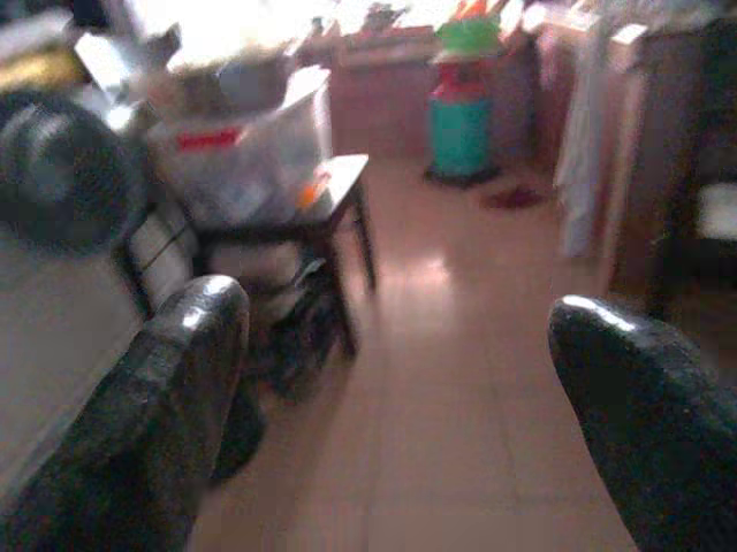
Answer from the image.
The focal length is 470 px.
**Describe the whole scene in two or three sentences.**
This is a blurry view of a cluttered indoor room with a shiny tiled floor and bright light coming from the far end. A dark-legged table holding a translucent bin stands on the left, and a teal and red object with a green top stands at the back. Two dark gripper fingers reach in from the lower left and lower right.

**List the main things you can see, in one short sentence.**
I can see a table, a clear plastic bin, a round dark fan-like object, a teal and red object with a green top, a hanging pale cloth, a tiled floor and two gripper fingers.

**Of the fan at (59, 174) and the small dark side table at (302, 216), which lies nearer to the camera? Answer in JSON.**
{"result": "fan"}

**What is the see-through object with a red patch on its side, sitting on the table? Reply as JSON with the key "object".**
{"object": "translucent plastic storage bin"}

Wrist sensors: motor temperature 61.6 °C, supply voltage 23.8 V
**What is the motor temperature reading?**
61.6 °C

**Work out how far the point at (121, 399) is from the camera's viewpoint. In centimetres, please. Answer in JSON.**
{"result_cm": 6.1}

